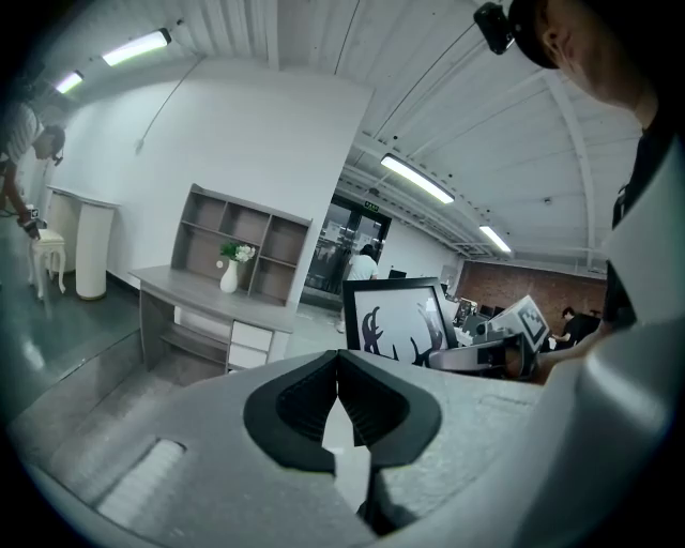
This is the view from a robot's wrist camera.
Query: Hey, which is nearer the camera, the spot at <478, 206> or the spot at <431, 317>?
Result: the spot at <431, 317>
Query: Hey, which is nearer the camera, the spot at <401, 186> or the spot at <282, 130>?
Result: the spot at <282, 130>
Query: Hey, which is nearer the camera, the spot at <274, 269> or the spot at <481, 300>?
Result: the spot at <274, 269>
